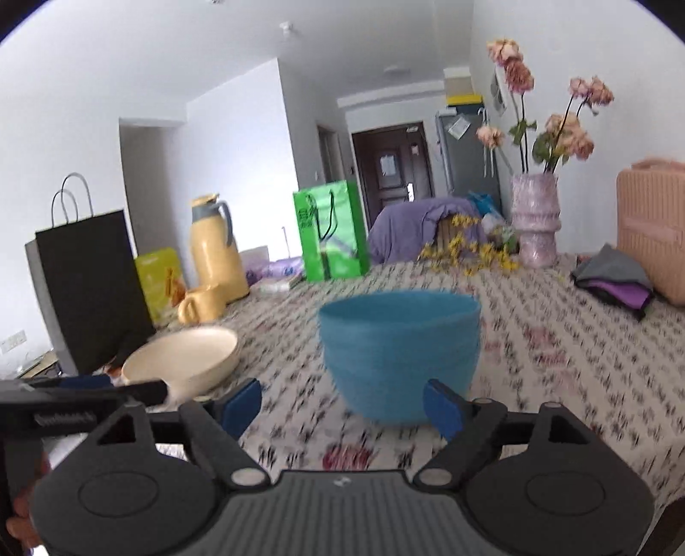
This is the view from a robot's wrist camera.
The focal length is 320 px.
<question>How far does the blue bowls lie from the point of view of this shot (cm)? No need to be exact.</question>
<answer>22</answer>
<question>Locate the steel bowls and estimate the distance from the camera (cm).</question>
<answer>no steel bowls in this image</answer>
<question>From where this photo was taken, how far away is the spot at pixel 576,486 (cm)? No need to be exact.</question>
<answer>4</answer>
